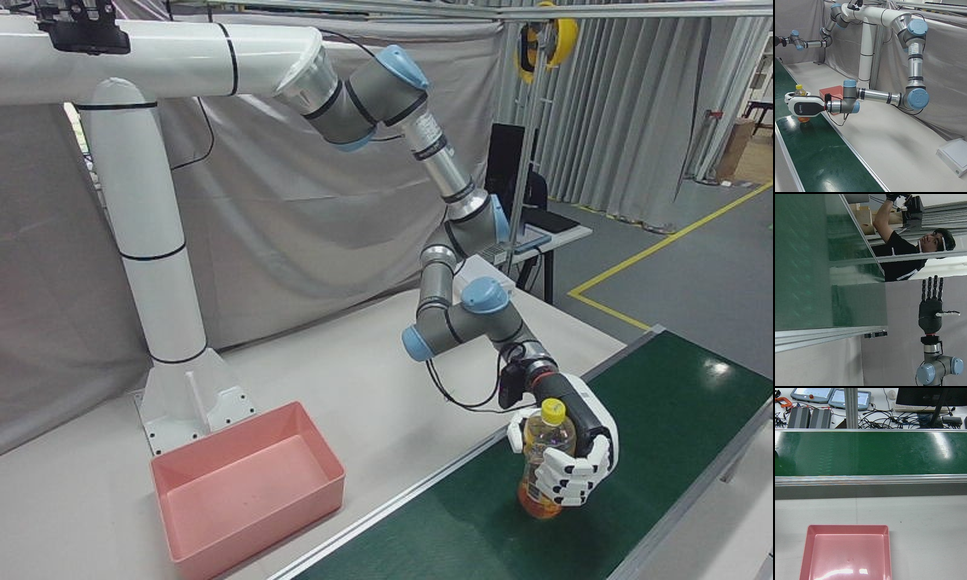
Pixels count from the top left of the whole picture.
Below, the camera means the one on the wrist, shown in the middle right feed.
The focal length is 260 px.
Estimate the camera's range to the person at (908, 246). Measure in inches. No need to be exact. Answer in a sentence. Looking through the camera, the person at (908, 246) is about 70in away.
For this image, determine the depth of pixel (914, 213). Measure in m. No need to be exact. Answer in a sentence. In camera coordinates, pixel (914, 213) has a depth of 1.96m.
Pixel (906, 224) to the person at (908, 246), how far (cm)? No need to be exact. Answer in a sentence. A string stretched from pixel (906, 224) to the person at (908, 246) would measure 46cm.
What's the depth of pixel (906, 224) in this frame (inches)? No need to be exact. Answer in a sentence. The depth of pixel (906, 224) is 85in.
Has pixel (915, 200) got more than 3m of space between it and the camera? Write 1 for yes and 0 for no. 0
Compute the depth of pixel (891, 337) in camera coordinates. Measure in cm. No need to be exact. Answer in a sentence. The range from the camera to pixel (891, 337) is 159cm.
